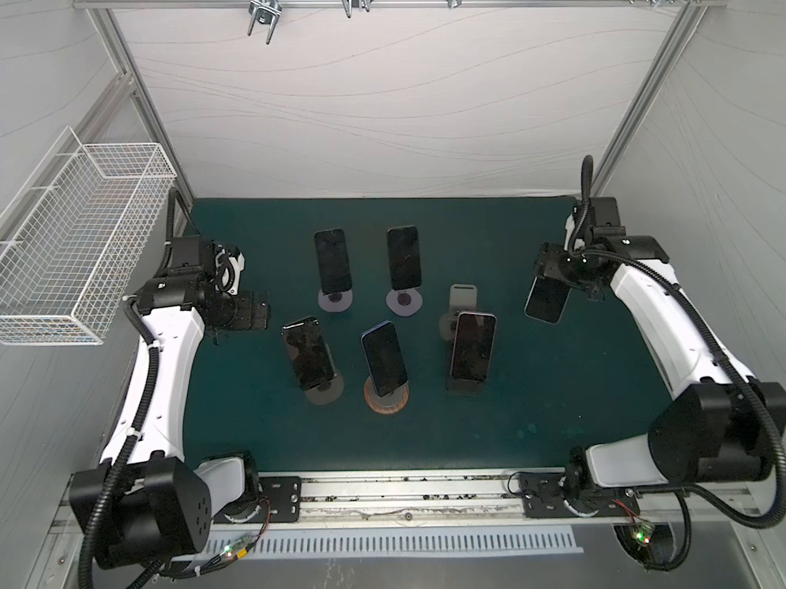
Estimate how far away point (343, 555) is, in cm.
69.9
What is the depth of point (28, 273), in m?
0.652
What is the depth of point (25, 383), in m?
0.677
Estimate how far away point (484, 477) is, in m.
0.791
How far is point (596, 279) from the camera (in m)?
0.610
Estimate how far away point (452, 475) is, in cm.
79.1
